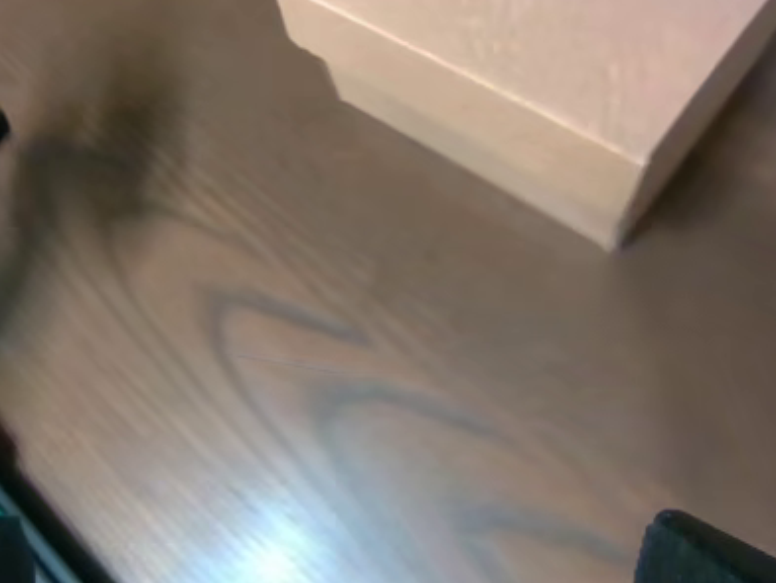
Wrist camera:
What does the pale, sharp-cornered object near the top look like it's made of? It looks like it could be cardboard or wood, but the blur makes it hard to be sure.
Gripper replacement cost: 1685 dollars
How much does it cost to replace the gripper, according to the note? Replacing the gripper costs 1685 dollars.
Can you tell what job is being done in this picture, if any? No clear task visible
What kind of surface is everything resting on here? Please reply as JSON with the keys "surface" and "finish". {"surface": "brown wood-grain surface", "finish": "shiny"}
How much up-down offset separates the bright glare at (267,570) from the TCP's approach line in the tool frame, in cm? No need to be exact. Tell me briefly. Roughly 19 cm down.
